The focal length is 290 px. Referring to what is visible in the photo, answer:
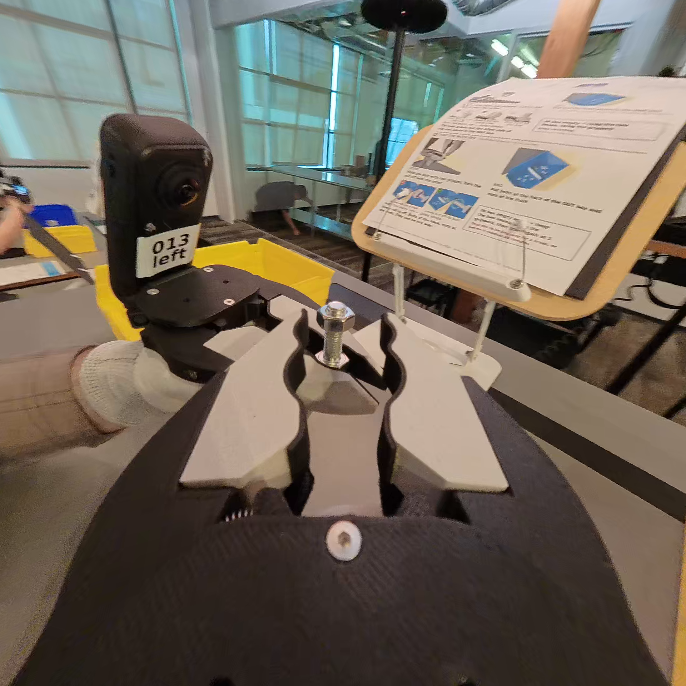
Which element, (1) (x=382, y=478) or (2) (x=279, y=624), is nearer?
(2) (x=279, y=624)

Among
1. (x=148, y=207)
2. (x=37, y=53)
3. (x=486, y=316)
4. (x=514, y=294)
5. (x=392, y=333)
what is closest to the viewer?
(x=392, y=333)

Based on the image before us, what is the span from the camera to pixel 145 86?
3.849 m

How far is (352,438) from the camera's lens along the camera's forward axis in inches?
13.37

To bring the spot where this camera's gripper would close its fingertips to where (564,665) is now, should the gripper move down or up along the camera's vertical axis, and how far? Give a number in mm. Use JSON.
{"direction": "down", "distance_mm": 57}

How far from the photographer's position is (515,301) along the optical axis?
317 mm

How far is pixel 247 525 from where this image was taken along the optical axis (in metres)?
0.051

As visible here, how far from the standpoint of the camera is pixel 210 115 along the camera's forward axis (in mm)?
4339

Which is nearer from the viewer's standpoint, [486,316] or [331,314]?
[331,314]

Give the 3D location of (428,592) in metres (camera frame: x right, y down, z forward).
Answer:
(0.013, 0.038, 0.044)

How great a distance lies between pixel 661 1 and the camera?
87.11 inches

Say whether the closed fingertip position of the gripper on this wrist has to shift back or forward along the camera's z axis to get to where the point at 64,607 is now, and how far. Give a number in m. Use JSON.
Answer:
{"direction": "back", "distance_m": 0.107}

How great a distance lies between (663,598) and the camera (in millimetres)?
238

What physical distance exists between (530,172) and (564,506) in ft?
1.409

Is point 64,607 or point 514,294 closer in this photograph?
point 64,607

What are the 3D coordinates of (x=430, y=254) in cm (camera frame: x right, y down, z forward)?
(10.9, -10.9, 35.6)

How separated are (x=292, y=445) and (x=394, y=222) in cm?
41.2

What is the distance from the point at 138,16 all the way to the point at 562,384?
5835 mm

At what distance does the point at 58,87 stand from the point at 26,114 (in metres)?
0.475

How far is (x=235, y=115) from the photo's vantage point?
4.414m

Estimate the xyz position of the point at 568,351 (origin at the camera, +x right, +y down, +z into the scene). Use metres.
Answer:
(1.170, 0.043, 1.490)

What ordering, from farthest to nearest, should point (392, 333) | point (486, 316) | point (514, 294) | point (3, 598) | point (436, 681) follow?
point (486, 316)
point (514, 294)
point (3, 598)
point (392, 333)
point (436, 681)

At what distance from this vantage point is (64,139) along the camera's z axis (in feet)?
11.667

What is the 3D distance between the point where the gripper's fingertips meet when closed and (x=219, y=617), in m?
0.125

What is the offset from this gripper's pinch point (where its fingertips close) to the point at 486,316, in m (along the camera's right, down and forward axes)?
(0.188, -0.020, 0.225)

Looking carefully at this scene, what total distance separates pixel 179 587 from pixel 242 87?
19.628 ft

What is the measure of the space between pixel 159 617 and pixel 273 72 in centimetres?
635.7
